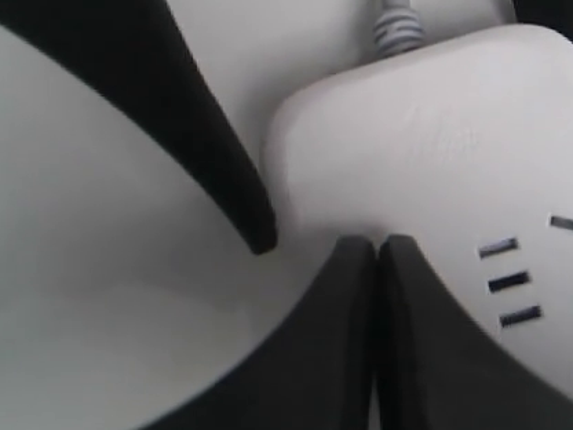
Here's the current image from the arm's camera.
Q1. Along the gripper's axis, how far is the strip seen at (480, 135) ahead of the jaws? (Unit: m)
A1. 0.012 m.

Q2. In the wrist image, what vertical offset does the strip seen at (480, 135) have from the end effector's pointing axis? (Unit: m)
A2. Up by 0.031 m.

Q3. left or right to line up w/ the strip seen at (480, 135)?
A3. Right.

